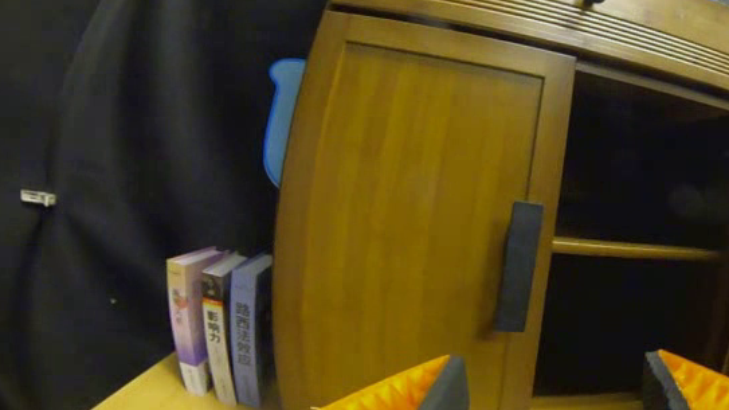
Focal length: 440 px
[request] How much is the distance from the shoe cabinet at (557, 27) to pixel (620, 250)? Use cm. Roughly is fine. Tell me briefly.
[reply] Around 31 cm.
[request] Is the shoe cabinet at (557, 27) more distant from the camera than 30 cm? Reply YES or NO.
[reply] YES
[request] pixel (300, 109) further than 100 cm from cam
Reply YES or NO.
[reply] NO
[request] What's the range from the camera to pixel (721, 81)? Use cm. Roughly is fine. Tell me briefly.
[reply] Depth: 36 cm.
